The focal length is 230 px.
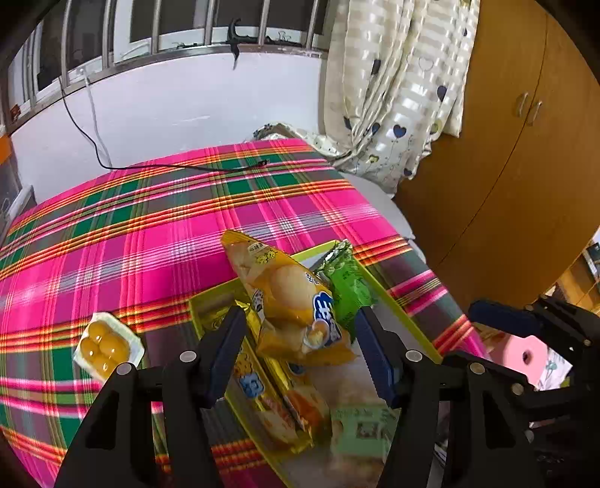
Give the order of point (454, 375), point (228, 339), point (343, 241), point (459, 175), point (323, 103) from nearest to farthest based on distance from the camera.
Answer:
point (454, 375) → point (228, 339) → point (343, 241) → point (323, 103) → point (459, 175)

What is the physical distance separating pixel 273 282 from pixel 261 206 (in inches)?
7.71

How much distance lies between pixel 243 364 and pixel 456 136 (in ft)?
3.063

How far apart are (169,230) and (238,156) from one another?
21.3 centimetres

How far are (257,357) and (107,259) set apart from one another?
0.220m

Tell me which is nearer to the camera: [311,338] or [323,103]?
[311,338]

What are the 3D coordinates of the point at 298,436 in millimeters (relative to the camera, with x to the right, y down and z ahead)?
(0, 123, 119)

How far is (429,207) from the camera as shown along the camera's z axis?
0.840 m

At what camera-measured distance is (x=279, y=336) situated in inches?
4.57

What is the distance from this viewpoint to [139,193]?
29.5cm

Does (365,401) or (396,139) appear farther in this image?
(396,139)

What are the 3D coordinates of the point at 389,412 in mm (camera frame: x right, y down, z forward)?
(54, 96, 106)

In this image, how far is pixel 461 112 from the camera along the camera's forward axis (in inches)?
22.17

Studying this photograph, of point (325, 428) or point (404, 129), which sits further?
point (404, 129)

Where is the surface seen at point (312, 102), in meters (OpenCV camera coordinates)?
(0.044, -0.460, 0.600)

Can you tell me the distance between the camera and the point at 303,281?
0.449ft

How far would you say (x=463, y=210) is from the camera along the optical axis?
2.297 ft

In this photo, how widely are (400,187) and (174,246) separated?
3.201ft

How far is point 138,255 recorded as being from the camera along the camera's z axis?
0.728 ft

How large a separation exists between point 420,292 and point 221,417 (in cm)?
24.3

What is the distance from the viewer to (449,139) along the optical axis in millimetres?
656

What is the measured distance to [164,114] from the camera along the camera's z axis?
0.454 meters

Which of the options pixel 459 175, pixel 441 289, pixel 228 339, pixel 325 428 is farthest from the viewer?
pixel 459 175
